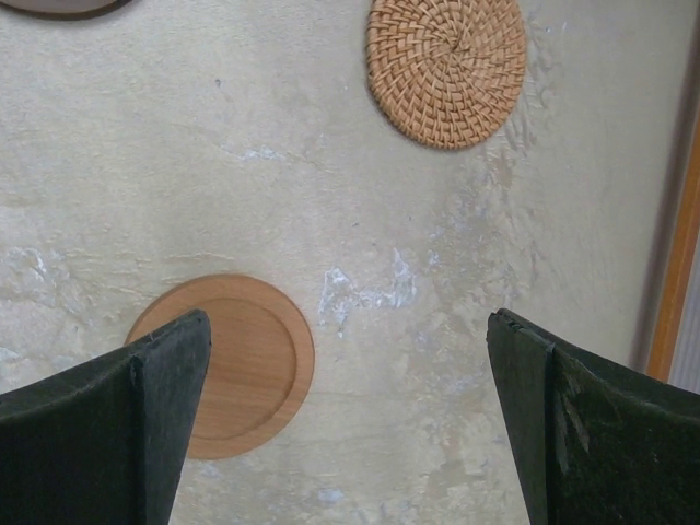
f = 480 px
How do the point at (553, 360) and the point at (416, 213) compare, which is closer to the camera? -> The point at (553, 360)
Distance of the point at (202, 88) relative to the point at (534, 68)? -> Roughly 187 millimetres
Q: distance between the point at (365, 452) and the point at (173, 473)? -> Roughly 169 millimetres
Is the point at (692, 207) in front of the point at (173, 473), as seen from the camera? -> No
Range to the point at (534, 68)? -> Roughly 275 millimetres
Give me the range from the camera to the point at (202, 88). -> Roughly 209 millimetres
